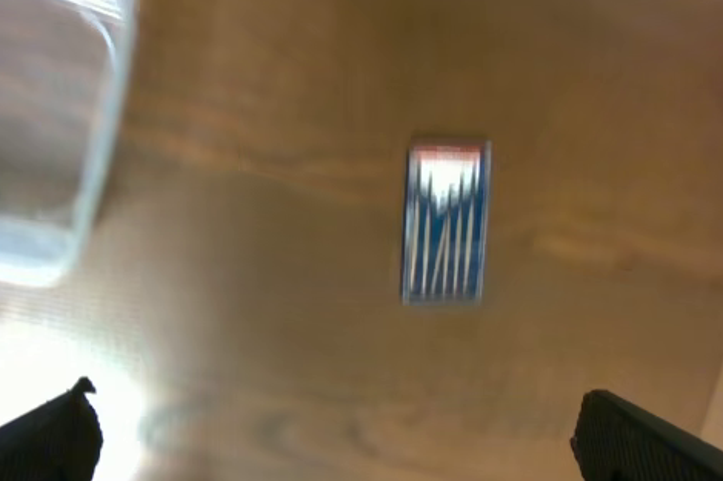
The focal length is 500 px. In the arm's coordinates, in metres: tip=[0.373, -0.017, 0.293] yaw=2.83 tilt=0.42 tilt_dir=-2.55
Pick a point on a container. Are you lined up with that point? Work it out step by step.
Container: at (3, 45)
Where the gripper would land: (229, 254)
Gap right in the image ≈ -0.145 m
Gap up in the image ≈ 0.144 m
Image right, in the arm's axes = (cos(yaw), sin(yaw)) = (cos(2.83), sin(2.83)) = (-0.952, 0.307)
Image up, in the arm's axes = (-sin(yaw), cos(yaw)) = (-0.307, -0.952)
Move = gap right × image right + gap up × image up = -0.145 × (-0.952, 0.307) + 0.144 × (-0.307, -0.952) = (0.094, -0.182) m
Goal = tip + move = (0.373, -0.017) + (0.094, -0.182) = (0.467, -0.199) m
Length of the move = √(0.094² + (-0.182)²) = 0.205 m
Lined up (within 0.02 m)? 0.205 ≥ 0.02, so no
